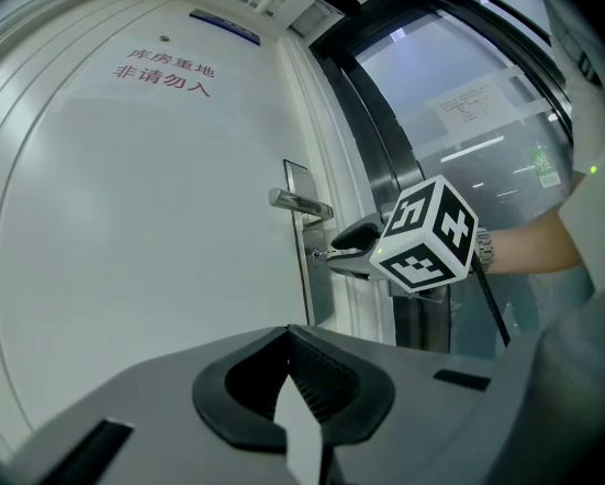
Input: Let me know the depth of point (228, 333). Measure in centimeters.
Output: 17.6 centimeters
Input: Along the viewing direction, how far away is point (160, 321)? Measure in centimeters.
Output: 12.7 centimeters
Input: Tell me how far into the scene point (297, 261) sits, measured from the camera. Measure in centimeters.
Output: 28.2 centimeters
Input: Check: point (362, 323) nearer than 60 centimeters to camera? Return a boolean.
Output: True
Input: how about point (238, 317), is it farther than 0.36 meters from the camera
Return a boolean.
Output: False
